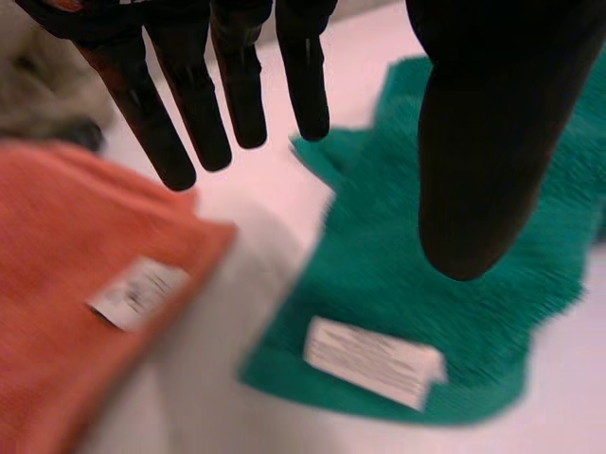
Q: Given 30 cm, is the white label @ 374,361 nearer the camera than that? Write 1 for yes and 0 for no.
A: 1
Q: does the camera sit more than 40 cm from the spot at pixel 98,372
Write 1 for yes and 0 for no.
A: 0
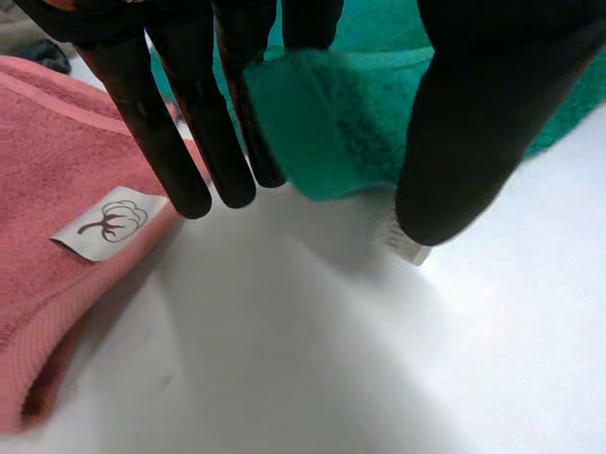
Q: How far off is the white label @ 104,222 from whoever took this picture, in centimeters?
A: 18.5 cm, roughly.
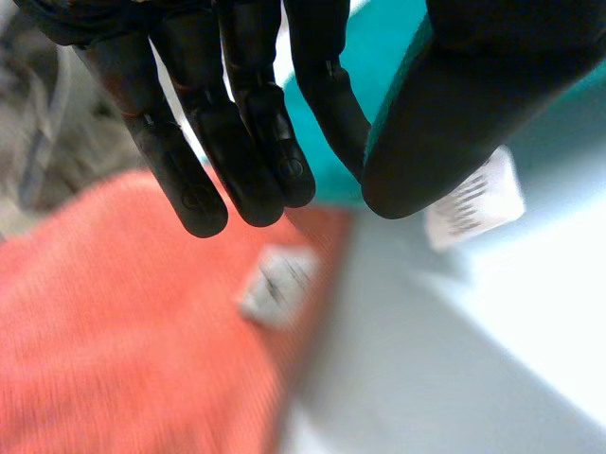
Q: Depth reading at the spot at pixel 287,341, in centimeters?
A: About 17.2 cm from the camera.
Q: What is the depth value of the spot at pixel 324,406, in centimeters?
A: It's 15.5 cm away.
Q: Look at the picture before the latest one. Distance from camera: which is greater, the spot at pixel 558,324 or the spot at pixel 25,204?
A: The spot at pixel 25,204 is farther.
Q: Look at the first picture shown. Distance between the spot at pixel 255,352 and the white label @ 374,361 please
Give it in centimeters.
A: My estimate is 6.0 cm.
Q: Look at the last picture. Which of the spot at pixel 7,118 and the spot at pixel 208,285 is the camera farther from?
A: That's the spot at pixel 7,118.
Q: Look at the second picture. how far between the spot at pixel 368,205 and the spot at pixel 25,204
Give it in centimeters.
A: About 18.4 cm apart.
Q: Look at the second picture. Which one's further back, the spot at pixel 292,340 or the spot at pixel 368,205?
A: That's the spot at pixel 368,205.
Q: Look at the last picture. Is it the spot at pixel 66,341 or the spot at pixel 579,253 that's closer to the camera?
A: The spot at pixel 579,253 is nearer the lens.
